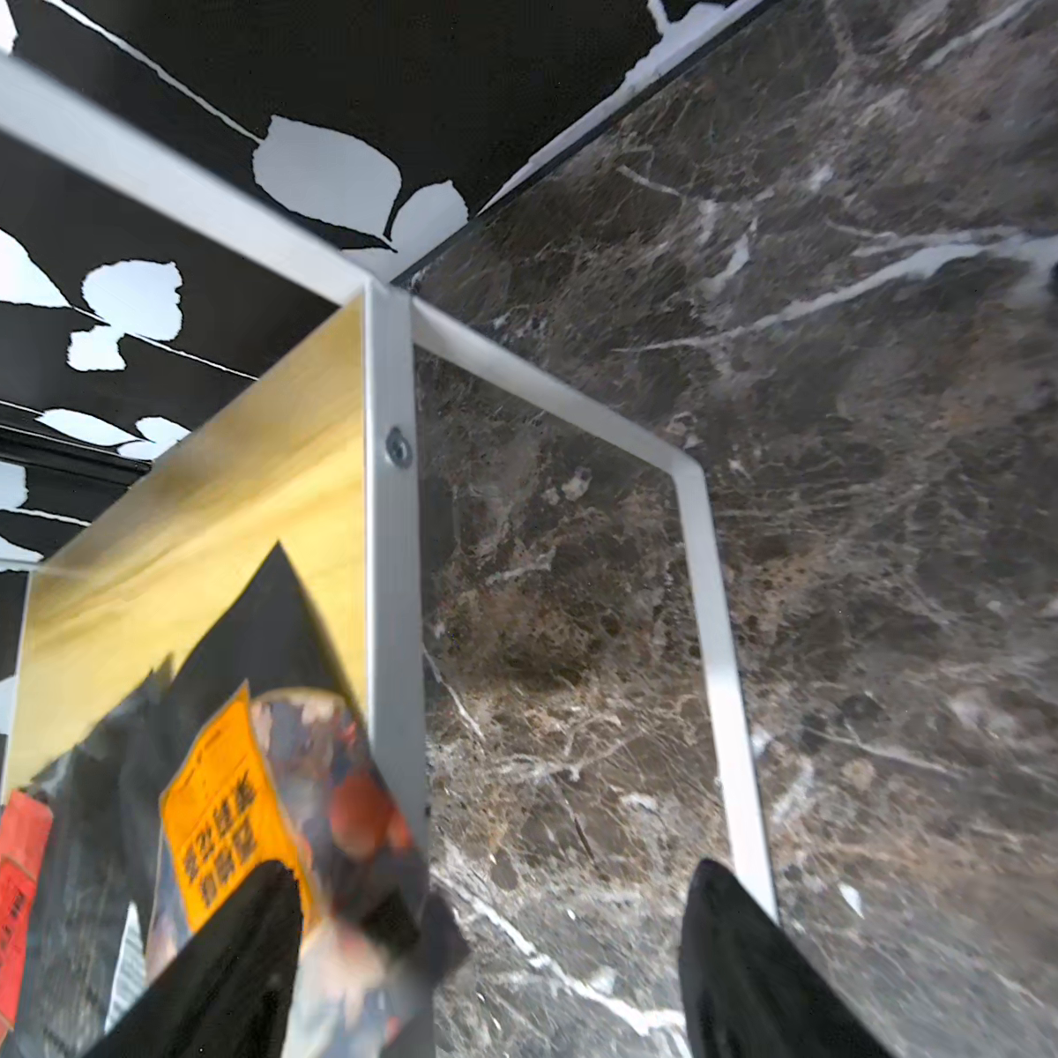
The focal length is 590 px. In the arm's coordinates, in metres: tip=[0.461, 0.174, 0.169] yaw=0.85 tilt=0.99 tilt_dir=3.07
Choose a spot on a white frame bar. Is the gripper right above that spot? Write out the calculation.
White frame bar: pixel (78, 119)
Where the gripper would land: (483, 882)
Gap right in the picture ≈ -0.026 m
Gap up in the picture ≈ 0.108 m
Picture right, in the arm's axes = (cos(yaw), sin(yaw)) = (cos(0.85), sin(0.85)) = (0.660, 0.751)
Picture up, in the arm's axes = (-sin(yaw), cos(yaw)) = (-0.751, 0.660)
Move = gap right × picture right + gap up × picture up = -0.026 × (0.660, 0.751) + 0.108 × (-0.751, 0.660) = (-0.098, 0.052) m
Goal = tip + move = (0.461, 0.174) + (-0.098, 0.052) = (0.363, 0.226) m
Distance to move = √((-0.098)² + 0.052²) = 0.111 m
Lined up (within 0.02 m)? 0.111 ≥ 0.02, so no
